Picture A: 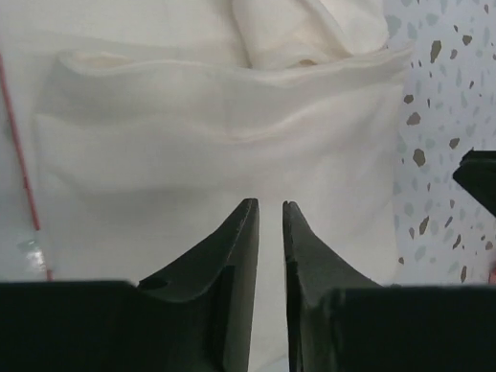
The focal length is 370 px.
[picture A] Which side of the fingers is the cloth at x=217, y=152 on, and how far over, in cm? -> left: 3.3
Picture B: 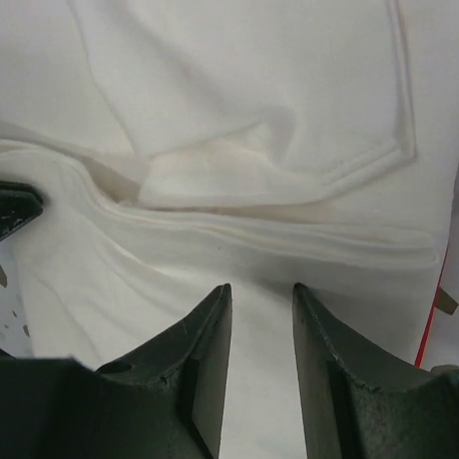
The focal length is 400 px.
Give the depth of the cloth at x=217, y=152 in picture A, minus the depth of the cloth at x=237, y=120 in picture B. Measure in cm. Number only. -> 7.4
